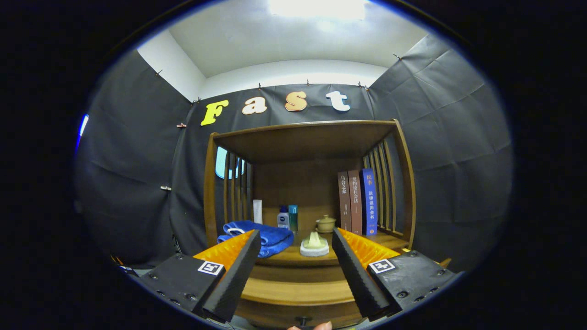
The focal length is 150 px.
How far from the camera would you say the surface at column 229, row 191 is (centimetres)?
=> 50.8cm.
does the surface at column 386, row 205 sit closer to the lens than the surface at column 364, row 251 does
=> No.
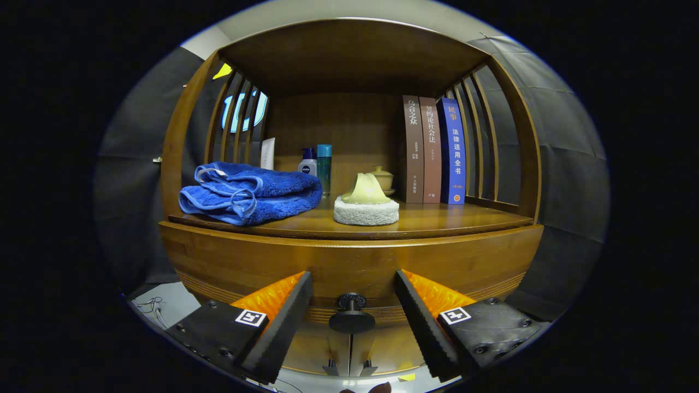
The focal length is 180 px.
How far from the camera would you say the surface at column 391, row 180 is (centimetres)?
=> 41.3cm.
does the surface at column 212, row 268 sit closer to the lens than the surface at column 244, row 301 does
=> No.
